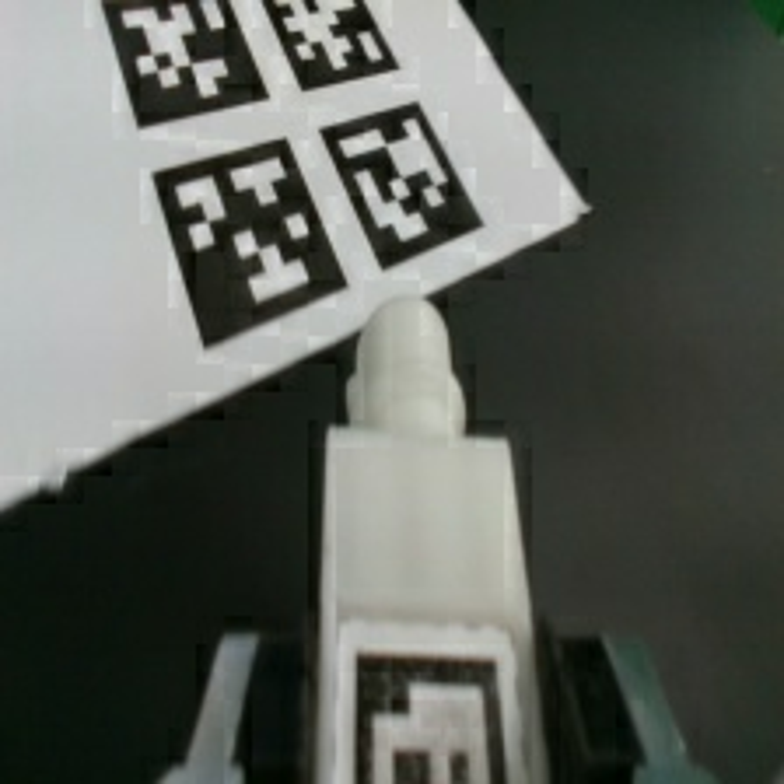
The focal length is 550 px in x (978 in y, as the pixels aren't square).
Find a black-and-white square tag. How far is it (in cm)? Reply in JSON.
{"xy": [250, 243], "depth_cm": 17.7}
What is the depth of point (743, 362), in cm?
21.5
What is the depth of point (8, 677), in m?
0.114
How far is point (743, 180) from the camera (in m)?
0.274
